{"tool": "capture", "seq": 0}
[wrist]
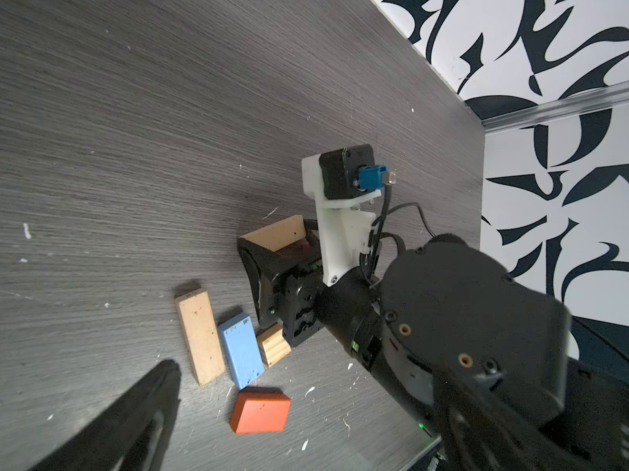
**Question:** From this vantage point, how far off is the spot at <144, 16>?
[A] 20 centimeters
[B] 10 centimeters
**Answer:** [A]

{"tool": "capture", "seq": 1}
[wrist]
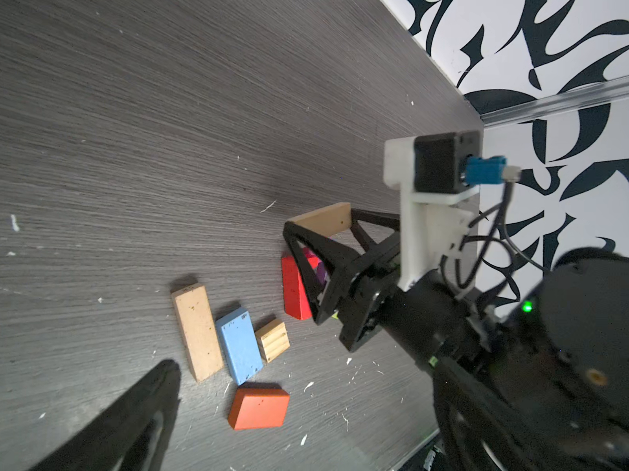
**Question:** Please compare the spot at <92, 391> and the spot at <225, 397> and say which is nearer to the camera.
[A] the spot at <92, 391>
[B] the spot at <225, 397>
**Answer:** [A]

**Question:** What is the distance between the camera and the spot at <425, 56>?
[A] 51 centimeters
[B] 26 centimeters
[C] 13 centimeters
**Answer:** [A]

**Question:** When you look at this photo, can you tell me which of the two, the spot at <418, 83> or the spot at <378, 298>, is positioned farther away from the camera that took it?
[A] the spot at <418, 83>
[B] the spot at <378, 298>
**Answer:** [A]

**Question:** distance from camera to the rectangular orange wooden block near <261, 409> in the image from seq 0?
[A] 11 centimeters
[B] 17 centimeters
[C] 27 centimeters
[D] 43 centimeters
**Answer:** [C]

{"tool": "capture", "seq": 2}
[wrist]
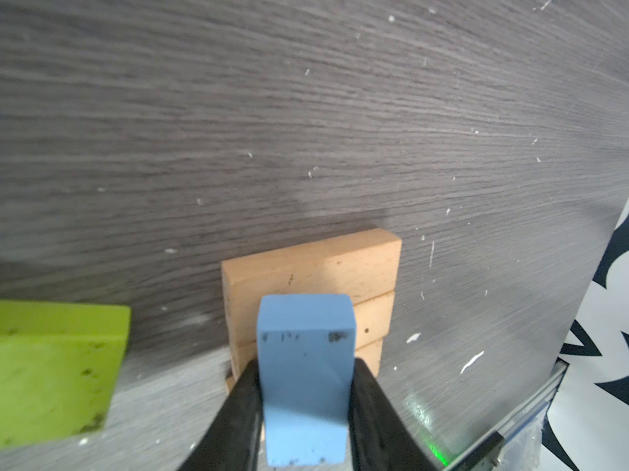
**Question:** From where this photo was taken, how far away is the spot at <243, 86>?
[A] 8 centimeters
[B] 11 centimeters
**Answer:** [A]

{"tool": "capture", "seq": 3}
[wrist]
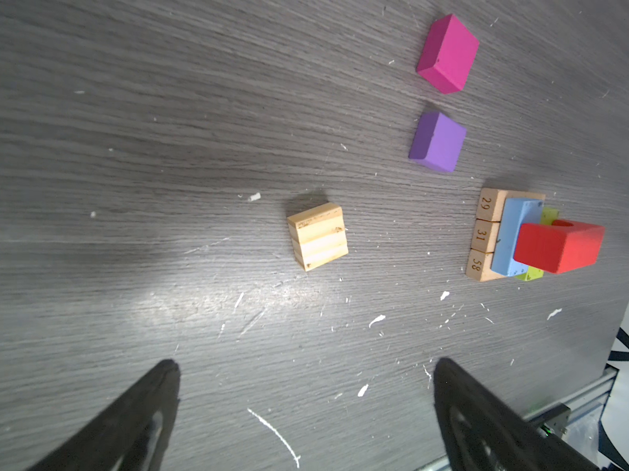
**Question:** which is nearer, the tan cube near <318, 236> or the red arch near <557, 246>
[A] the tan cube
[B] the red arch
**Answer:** [A]

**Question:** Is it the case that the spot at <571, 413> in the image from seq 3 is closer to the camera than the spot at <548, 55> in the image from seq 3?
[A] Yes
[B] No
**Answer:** [B]

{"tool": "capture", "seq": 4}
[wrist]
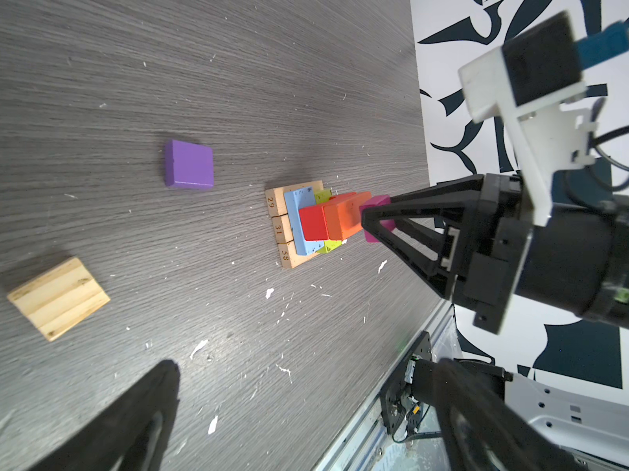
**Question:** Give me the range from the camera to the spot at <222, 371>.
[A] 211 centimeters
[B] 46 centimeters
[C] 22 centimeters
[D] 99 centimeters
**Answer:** [C]

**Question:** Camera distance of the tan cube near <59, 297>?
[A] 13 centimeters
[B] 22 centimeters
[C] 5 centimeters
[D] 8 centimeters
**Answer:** [A]

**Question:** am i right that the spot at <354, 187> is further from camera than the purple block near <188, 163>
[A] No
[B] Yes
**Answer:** [B]

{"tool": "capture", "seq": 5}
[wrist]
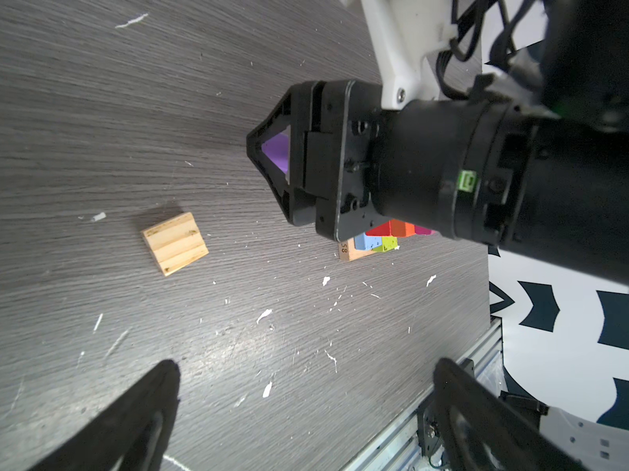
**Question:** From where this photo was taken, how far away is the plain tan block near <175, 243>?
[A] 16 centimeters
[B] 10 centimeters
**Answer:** [A]

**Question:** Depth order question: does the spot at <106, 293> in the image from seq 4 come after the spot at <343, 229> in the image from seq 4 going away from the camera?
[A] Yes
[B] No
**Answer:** [B]

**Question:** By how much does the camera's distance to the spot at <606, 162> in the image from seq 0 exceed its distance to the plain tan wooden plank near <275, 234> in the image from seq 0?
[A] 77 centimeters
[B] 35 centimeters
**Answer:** [B]

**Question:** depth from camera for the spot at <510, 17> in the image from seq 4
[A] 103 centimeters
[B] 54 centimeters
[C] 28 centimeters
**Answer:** [B]

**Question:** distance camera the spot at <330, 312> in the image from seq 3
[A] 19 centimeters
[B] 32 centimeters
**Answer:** [A]

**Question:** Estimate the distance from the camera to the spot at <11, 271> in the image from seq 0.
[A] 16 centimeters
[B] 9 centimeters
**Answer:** [A]

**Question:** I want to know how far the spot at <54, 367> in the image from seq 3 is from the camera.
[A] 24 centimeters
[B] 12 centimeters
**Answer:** [B]

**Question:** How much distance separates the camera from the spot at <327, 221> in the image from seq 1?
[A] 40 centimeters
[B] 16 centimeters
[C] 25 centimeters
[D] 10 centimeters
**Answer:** [C]

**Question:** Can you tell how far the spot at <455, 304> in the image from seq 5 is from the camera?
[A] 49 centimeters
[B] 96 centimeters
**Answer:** [A]

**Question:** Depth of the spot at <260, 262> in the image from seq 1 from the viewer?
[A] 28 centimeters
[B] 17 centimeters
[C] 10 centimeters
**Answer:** [A]

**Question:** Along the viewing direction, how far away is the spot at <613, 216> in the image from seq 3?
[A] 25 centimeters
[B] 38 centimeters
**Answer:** [B]

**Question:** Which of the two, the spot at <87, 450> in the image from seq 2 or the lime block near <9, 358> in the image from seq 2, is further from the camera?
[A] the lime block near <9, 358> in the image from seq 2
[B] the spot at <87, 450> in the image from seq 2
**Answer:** [B]

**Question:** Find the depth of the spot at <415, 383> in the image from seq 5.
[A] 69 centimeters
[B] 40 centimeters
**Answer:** [B]

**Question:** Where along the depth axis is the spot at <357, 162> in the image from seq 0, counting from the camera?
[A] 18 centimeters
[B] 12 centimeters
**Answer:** [A]

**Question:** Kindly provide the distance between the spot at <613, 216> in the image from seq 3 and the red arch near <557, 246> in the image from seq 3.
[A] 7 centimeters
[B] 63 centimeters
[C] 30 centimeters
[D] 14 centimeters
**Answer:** [C]

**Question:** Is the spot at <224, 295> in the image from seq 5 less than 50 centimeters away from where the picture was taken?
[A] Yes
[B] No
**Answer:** [A]

